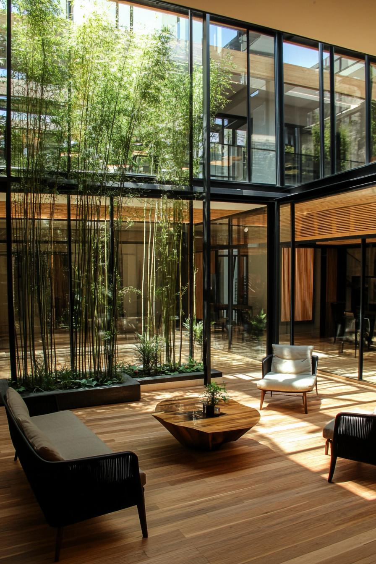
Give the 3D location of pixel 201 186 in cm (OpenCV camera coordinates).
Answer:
(22, -151, 712)

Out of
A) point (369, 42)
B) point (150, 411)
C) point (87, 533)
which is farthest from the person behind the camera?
point (150, 411)

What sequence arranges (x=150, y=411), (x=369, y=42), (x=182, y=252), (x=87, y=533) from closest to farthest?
1. (x=369, y=42)
2. (x=87, y=533)
3. (x=150, y=411)
4. (x=182, y=252)

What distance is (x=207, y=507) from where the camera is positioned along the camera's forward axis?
329 cm

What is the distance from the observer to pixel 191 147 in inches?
276

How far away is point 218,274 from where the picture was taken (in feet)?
26.6

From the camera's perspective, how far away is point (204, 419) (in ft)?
14.1

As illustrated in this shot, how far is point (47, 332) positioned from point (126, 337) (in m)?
1.23

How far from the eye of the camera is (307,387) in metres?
5.51

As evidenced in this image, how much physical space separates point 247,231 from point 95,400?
4077 millimetres

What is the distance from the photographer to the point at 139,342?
22.4ft

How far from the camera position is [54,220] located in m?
6.09

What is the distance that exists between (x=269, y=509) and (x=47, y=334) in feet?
12.4

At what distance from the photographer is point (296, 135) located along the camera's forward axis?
7828mm

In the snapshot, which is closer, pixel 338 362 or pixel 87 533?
pixel 87 533

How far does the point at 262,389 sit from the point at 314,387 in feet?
4.19

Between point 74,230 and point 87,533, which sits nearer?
point 87,533

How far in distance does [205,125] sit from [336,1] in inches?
218

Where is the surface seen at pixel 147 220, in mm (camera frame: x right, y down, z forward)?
(-625, -946, 6832)

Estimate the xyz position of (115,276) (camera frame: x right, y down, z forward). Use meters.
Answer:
(-1.04, -0.08, 6.38)

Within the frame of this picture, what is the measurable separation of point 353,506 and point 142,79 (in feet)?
18.7

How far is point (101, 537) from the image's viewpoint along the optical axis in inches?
114

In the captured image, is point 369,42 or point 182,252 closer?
point 369,42
